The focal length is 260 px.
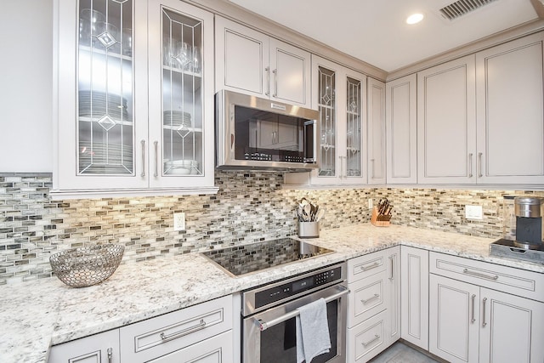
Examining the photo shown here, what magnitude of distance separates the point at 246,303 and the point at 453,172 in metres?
1.94

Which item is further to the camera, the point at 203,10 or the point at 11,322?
the point at 203,10

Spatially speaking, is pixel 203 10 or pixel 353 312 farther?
pixel 353 312

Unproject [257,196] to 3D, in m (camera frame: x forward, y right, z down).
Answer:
(2.03, -0.11, 0.12)

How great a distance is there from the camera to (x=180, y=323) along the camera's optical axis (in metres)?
1.09

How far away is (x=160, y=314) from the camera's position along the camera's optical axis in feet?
3.41

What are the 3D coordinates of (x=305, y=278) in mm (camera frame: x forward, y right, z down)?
(1495, 194, 559)

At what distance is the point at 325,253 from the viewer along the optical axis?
1696mm

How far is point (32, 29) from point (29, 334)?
4.56ft

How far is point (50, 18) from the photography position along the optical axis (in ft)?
4.35

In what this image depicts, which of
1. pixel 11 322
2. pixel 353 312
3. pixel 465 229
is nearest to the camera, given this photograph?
pixel 11 322

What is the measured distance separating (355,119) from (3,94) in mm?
2314

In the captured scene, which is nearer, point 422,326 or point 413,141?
point 422,326

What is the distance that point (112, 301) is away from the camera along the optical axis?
3.48ft

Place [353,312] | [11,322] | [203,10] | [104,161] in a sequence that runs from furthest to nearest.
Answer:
1. [353,312]
2. [203,10]
3. [104,161]
4. [11,322]

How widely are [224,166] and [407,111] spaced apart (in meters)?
1.90

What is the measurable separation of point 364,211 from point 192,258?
192 cm

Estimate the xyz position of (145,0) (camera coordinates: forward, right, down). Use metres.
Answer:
(1.31, -0.64, -0.91)

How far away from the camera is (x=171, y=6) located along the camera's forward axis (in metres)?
1.39

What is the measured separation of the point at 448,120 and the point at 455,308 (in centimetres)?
145

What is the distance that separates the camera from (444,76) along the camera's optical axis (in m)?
2.19

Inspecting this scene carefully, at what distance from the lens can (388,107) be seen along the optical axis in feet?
8.43

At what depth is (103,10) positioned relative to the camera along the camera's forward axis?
1.22 meters
